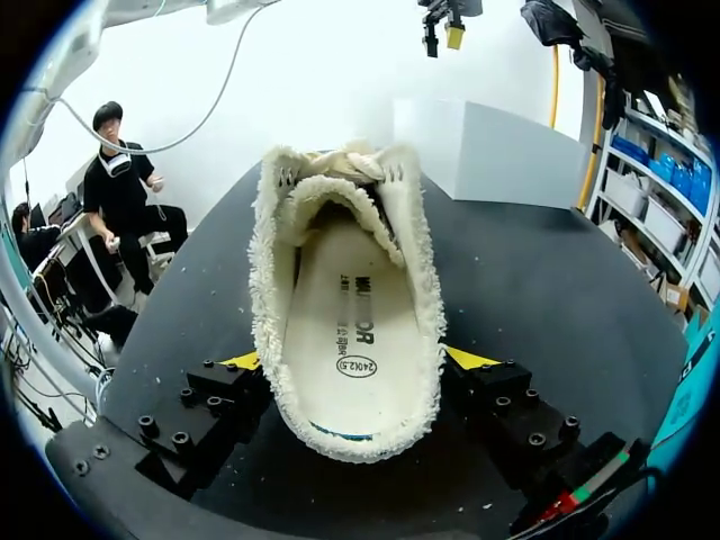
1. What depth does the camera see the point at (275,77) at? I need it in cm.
approximately 99.9 cm
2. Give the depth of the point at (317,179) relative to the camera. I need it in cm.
approximately 10.5 cm
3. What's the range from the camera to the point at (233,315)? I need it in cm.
approximately 14.9 cm
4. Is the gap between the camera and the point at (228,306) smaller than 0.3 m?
yes
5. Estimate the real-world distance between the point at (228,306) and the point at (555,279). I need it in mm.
approximately 288 mm
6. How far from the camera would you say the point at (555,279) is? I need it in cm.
approximately 17.5 cm
